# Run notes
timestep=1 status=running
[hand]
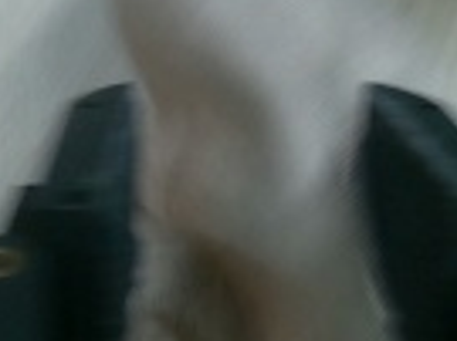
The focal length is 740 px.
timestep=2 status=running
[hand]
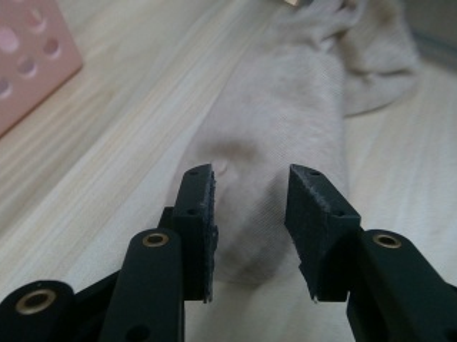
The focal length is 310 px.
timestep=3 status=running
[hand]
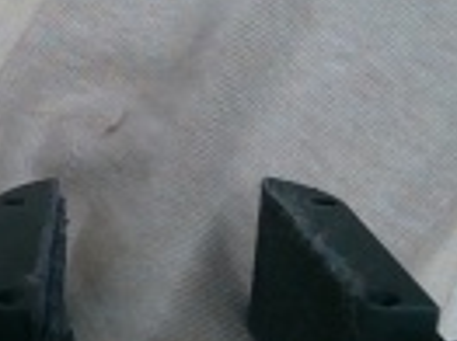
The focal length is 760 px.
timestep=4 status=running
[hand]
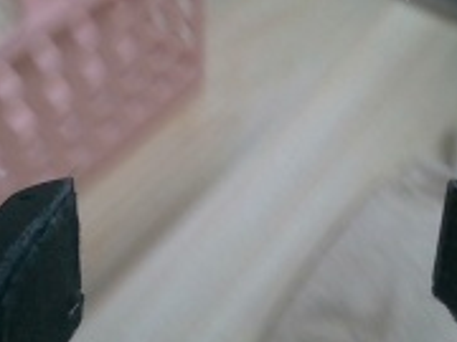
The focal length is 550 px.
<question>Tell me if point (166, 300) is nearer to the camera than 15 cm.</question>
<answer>Nope.</answer>
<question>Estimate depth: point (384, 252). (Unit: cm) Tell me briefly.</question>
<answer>Estimated at 20.3 cm.</answer>
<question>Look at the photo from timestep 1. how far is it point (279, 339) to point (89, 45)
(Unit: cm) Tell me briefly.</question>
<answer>approx 7.7 cm</answer>
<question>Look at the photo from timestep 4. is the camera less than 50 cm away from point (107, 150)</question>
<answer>Yep.</answer>
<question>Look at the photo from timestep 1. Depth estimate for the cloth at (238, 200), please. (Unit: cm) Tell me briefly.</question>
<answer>Looks like 11.6 cm.</answer>
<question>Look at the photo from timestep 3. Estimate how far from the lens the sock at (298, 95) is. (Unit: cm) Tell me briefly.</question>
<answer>Depth: 13.6 cm.</answer>
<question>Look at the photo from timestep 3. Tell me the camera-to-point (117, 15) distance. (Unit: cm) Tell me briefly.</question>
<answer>13.7 cm, roughly.</answer>
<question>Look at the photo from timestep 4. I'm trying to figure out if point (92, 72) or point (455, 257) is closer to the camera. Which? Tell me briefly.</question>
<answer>point (455, 257)</answer>
